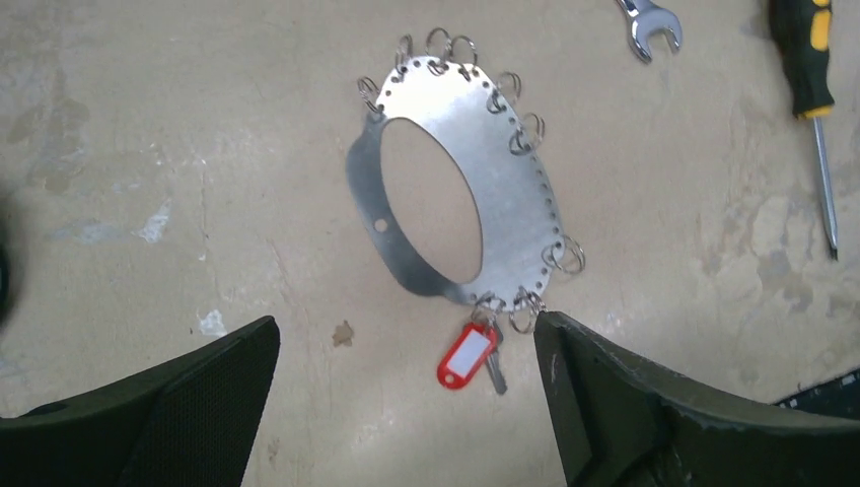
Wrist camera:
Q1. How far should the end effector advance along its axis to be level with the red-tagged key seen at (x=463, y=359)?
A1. Approximately 4.9cm

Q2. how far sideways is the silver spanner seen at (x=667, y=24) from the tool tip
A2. 16.4cm right

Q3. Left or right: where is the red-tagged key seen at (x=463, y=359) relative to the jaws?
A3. Right

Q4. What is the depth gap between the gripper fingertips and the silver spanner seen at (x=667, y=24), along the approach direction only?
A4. Approximately 22.3cm

